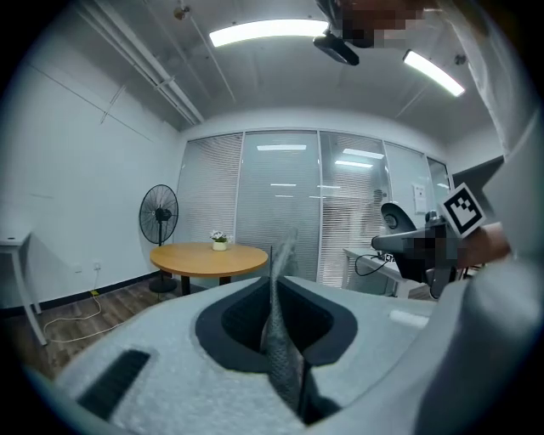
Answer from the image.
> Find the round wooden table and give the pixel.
209,258
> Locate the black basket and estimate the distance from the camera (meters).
not in frame
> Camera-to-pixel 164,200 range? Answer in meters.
1.45
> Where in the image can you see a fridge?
not in the image
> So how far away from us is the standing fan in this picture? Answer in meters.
1.38
